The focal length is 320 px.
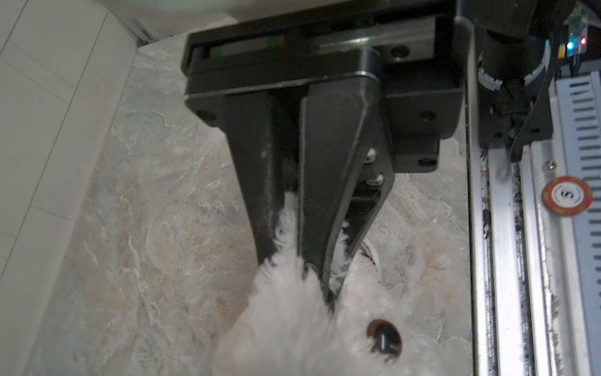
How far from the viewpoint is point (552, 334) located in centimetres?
27.7

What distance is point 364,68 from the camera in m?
0.096

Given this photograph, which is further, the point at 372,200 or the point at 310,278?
the point at 372,200

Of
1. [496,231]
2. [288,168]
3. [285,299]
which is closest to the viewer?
[285,299]

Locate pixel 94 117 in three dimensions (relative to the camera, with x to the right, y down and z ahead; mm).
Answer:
(-460, -141, 743)

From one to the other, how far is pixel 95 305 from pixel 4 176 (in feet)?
0.906

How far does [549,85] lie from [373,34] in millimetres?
385

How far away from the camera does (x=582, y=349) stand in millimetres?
263

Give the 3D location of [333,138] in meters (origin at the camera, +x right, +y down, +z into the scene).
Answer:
(0.010, -0.013, 0.097)

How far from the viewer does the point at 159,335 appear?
1.505 ft

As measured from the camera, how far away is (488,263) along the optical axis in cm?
32.7

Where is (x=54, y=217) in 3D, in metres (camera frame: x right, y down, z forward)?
(-0.494, 0.058, 0.648)

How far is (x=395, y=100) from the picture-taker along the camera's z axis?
112mm

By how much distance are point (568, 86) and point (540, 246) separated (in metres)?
0.182

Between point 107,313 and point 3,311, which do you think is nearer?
point 107,313

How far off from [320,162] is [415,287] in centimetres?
29.9

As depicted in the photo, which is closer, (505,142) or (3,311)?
(505,142)

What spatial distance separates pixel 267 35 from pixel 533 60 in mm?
376

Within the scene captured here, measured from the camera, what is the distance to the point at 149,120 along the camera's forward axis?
0.691 metres

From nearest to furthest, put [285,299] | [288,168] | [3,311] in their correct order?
[285,299]
[288,168]
[3,311]

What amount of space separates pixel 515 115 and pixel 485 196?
91 millimetres

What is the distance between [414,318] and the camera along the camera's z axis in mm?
333

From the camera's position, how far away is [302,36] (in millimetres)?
107
